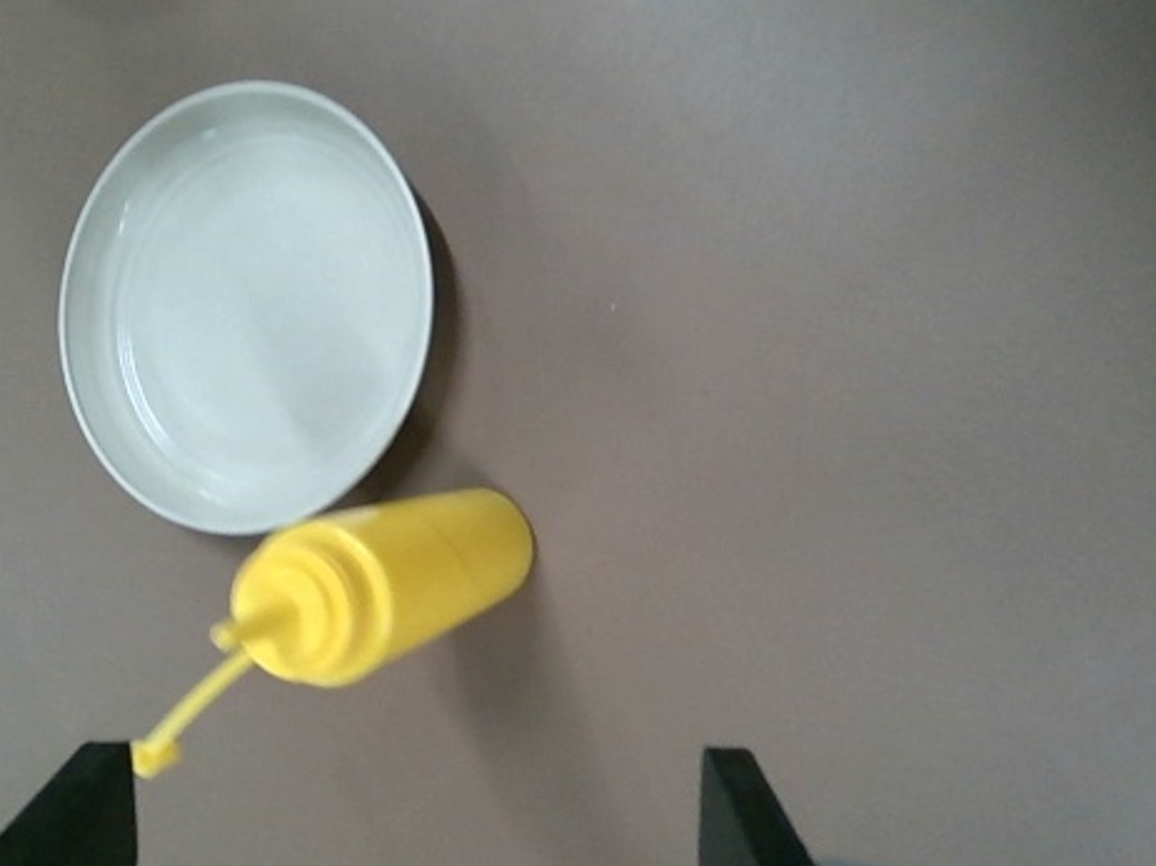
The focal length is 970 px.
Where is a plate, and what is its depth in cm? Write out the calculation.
Location: (248, 278)
Opposite edges: (245, 83), (245, 532)
Apparent size = 532 - 83 = 449 px
Actual size: about 19.7 cm
Depth = focal length * actual size / apparent size = 970 * 19.7 / 449 = 42.6 cm
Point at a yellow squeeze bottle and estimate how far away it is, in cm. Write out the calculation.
Location: (343, 590)
Opposite edges: (278, 532), (348, 681)
Apparent size = sqrt((348 - 278)^2 + (681 - 532)^2) = 165 px
Actual size: about 4.6 cm
Depth = focal length * actual size / apparent size = 970 * 4.6 / 165 = 27.0 cm
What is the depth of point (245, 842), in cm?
44.6
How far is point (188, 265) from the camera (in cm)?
45.7
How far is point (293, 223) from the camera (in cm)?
43.7
